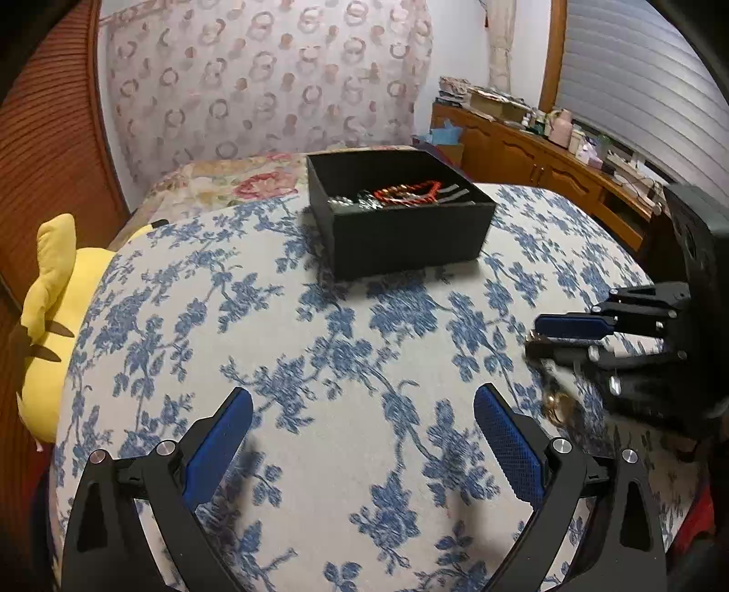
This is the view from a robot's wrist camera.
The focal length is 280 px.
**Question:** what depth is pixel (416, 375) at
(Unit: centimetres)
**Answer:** I'd estimate 15.6 cm.

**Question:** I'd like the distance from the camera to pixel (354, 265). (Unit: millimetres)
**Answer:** It's 194 mm away.

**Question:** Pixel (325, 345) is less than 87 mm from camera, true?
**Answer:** no

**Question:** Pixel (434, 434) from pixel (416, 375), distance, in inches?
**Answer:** Looks like 1.4 in.

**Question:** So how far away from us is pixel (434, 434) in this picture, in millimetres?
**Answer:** I'd say 133 mm.

